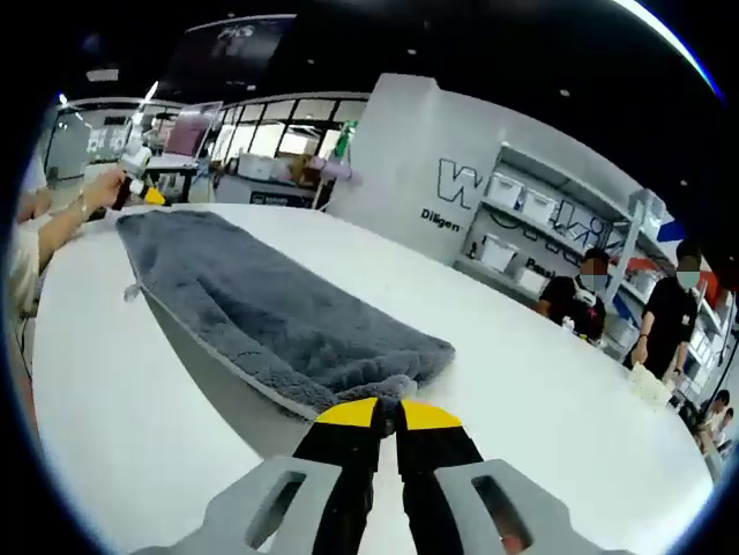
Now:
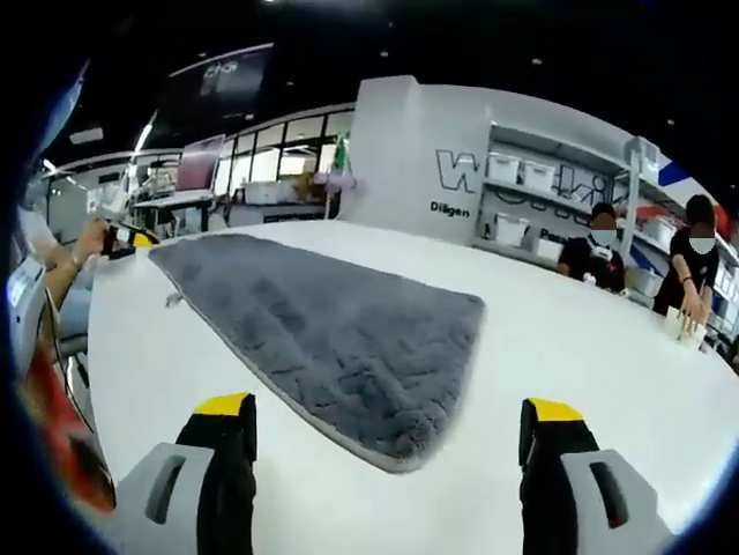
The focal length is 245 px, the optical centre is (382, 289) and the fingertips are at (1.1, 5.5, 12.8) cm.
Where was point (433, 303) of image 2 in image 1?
[389, 338]
